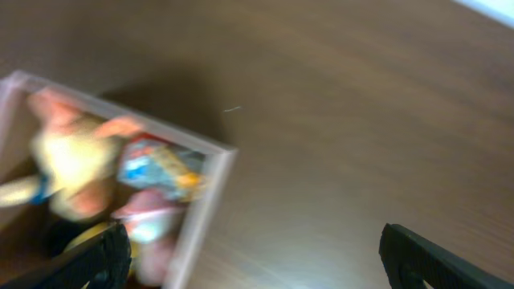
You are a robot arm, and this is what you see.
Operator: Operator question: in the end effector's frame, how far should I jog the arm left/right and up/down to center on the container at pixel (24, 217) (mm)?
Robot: You'd move 269mm to the left and 131mm down.
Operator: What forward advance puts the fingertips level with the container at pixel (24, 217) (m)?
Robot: Roughly 0.164m ahead of the tips.
